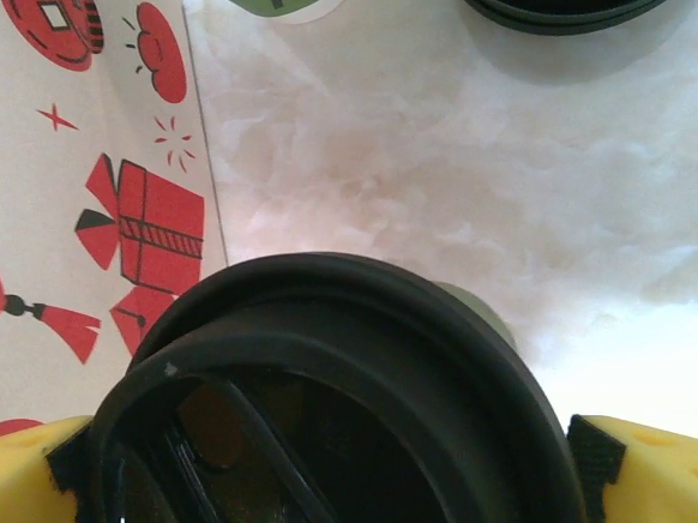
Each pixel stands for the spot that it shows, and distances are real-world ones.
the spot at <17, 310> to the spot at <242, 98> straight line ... 12.9cm
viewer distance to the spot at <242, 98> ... 21.0cm
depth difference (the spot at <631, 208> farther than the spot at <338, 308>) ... 7.7cm
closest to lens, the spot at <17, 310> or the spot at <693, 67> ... the spot at <17, 310>
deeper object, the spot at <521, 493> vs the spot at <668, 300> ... the spot at <668, 300>
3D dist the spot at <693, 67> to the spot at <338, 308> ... 14.6cm
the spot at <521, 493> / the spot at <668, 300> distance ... 11.2cm
